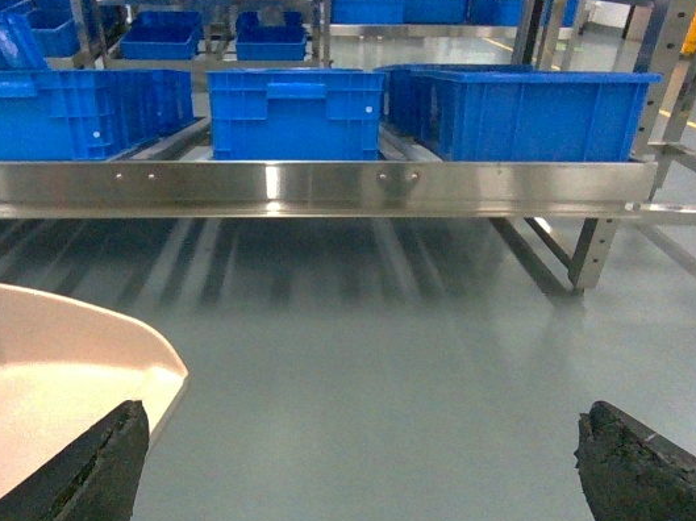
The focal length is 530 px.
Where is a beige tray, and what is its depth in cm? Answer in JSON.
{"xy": [26, 365], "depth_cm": 28.5}
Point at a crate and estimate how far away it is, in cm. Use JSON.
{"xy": [271, 115], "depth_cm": 92.2}
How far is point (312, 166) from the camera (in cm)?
94.9
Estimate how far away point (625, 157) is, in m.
0.97
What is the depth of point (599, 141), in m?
0.96
